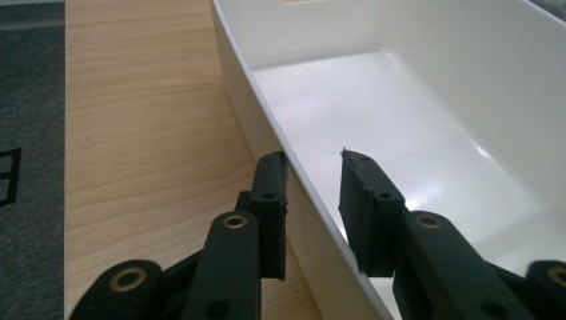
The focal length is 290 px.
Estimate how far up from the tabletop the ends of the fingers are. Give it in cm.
The drop is 7.9 cm.
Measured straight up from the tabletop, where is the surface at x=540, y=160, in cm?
Its height is 3.0 cm.
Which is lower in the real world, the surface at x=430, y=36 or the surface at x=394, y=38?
It's the surface at x=394, y=38.
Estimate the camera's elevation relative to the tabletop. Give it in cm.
The camera is at 17.4 cm.
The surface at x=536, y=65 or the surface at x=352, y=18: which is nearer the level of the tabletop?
The surface at x=352, y=18 is lower.
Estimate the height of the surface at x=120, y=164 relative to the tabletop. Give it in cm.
It's 0.0 cm up.
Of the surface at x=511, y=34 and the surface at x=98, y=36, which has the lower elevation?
It's the surface at x=98, y=36.
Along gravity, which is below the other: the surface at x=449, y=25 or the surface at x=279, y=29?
It's the surface at x=279, y=29.
